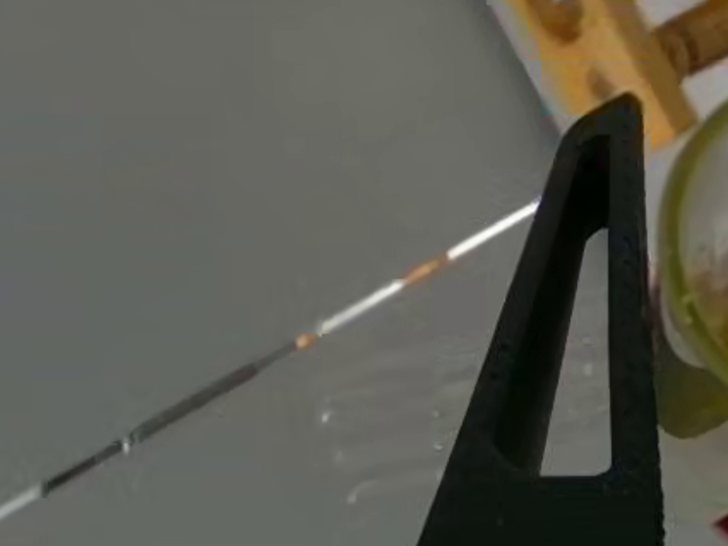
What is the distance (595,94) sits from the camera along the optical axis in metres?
0.245

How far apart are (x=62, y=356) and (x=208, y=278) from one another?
0.054 meters

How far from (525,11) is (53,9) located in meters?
0.230

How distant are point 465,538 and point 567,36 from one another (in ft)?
0.610

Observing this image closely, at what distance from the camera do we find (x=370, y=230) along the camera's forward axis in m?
0.445

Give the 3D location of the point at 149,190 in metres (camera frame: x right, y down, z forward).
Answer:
(-0.074, -0.031, 0.429)

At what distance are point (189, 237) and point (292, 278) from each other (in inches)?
1.55

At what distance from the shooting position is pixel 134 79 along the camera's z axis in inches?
16.97

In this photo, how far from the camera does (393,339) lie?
0.442 m

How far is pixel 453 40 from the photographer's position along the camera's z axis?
46.0 cm

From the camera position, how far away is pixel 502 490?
82 mm

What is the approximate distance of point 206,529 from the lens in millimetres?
422

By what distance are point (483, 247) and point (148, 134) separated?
0.133 m

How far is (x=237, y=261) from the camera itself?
432mm

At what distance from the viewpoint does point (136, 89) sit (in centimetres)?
43.1

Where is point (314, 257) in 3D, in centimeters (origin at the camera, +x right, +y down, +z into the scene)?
(-1.7, -0.6, 43.9)

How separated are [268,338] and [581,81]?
214 mm

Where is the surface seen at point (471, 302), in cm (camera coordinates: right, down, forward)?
(4.4, 1.2, 45.0)
